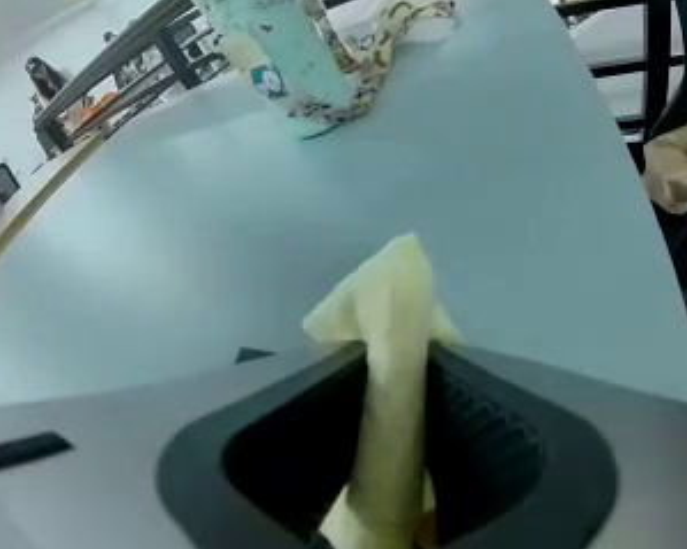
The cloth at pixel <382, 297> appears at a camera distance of eleven centimetres.
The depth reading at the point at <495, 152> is nineteen centimetres.
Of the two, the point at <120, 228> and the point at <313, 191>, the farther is the point at <120, 228>.
